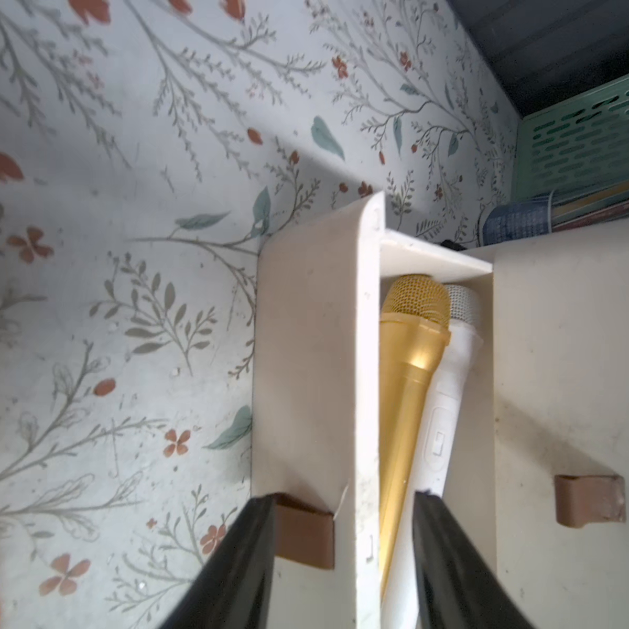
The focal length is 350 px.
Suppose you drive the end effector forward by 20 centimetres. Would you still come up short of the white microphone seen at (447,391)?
No.
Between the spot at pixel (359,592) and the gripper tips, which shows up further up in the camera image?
In the camera image, the gripper tips appear further up.
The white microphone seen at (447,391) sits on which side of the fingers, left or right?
The answer is right.
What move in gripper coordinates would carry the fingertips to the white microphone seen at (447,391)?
Move the gripper 7.2 centimetres right, 6.3 centimetres down and 12.8 centimetres forward.
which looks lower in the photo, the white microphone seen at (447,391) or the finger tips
In the photo, the finger tips appear lower than the white microphone seen at (447,391).
